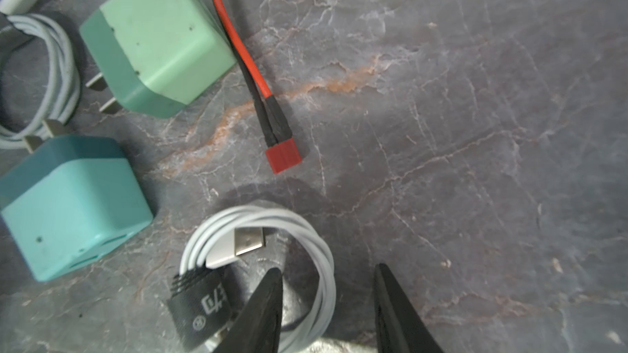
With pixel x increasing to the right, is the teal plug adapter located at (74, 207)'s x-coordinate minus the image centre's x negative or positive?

negative

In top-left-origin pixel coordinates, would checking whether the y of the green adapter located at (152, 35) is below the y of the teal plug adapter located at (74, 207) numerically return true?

yes

